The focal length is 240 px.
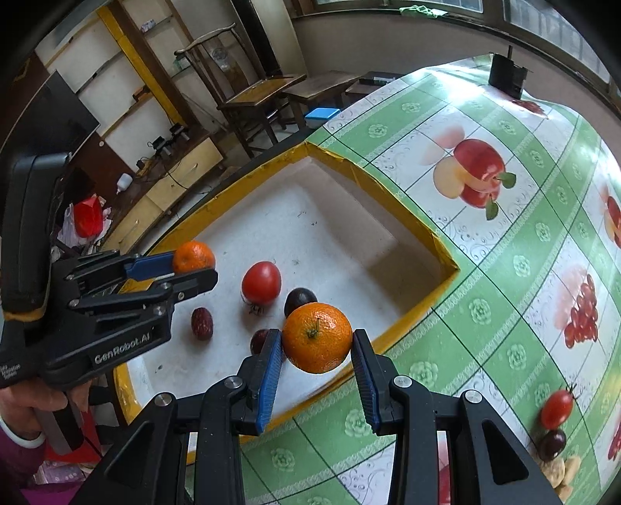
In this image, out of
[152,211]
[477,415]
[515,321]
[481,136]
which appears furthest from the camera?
[152,211]

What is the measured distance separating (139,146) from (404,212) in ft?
6.632

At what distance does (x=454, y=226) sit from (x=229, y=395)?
0.697ft

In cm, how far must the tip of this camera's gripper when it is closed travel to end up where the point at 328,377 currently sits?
5.4

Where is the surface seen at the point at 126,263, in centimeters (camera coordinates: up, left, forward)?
(0.9, 14.5, 14.5)

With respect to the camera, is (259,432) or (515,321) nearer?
(259,432)

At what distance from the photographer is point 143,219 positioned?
1362mm

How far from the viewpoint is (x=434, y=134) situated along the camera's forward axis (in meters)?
0.196

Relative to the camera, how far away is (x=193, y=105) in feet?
4.446

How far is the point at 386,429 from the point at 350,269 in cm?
14.0

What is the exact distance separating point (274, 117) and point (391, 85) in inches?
45.36

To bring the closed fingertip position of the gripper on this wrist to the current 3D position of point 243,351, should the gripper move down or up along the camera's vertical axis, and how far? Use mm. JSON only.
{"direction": "down", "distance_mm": 27}

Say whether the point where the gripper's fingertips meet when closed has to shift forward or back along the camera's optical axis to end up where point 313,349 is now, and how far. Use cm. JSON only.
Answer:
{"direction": "back", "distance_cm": 2.4}

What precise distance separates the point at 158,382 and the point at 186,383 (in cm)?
4.2

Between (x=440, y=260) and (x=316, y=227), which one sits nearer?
(x=440, y=260)

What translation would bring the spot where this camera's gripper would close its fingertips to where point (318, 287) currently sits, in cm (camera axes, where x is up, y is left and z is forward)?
(2.7, -0.3, 6.4)

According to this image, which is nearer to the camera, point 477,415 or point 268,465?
point 477,415

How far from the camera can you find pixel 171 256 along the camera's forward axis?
17.2cm

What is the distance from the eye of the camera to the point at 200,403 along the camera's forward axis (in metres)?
0.069

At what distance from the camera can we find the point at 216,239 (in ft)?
0.773

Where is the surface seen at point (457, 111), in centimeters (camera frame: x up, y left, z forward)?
(18.8, -16.6, 18.8)

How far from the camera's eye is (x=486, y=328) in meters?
0.149

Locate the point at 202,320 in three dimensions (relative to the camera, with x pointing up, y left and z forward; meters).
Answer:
(-0.039, 0.097, 0.192)

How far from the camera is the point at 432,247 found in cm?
14.6

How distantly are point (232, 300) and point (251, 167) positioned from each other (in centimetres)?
18.5

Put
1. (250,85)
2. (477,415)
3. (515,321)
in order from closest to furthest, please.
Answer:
(477,415) < (515,321) < (250,85)

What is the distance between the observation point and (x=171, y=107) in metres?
1.202
